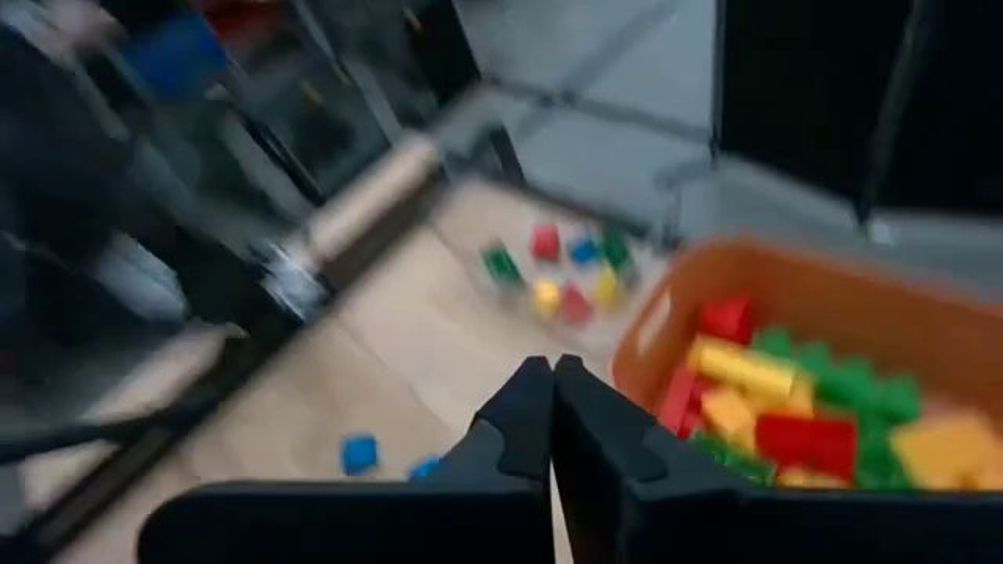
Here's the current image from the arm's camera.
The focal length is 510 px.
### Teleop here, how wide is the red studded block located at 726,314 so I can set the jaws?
5 centimetres

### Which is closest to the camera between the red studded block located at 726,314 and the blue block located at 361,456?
the red studded block

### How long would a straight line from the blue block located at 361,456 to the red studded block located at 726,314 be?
38 centimetres

